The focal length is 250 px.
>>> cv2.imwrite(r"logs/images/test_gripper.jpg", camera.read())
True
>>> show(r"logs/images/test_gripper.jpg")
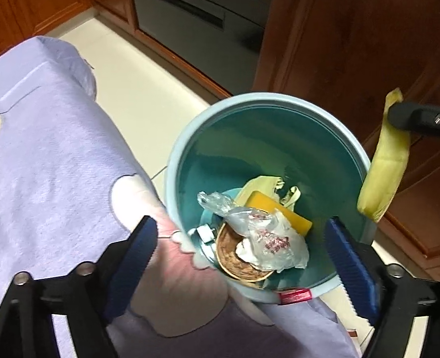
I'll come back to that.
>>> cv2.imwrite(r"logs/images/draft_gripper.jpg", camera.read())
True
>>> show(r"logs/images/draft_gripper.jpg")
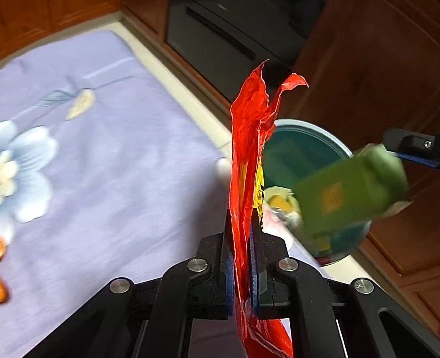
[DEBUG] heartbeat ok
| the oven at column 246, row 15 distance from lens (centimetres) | 55.4 |
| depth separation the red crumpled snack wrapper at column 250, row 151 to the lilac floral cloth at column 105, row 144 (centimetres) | 13.5 |
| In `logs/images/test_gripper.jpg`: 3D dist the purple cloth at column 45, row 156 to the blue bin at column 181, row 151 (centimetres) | 13.4 |
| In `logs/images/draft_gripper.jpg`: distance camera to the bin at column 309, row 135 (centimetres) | 39.8 |
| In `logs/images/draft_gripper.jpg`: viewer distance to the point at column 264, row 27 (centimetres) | 53.4 |
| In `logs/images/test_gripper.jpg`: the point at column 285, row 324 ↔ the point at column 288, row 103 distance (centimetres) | 24.7 |
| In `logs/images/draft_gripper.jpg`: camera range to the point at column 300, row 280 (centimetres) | 7.0 |
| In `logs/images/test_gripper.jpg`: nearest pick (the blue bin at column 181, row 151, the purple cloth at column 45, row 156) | purple cloth |
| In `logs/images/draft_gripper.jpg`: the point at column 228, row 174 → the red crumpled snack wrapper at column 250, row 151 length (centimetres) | 14.7 |
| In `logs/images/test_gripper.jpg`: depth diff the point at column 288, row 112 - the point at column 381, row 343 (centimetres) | 25.0 |
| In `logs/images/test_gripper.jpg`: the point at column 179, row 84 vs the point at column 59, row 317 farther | point at column 179, row 84 |
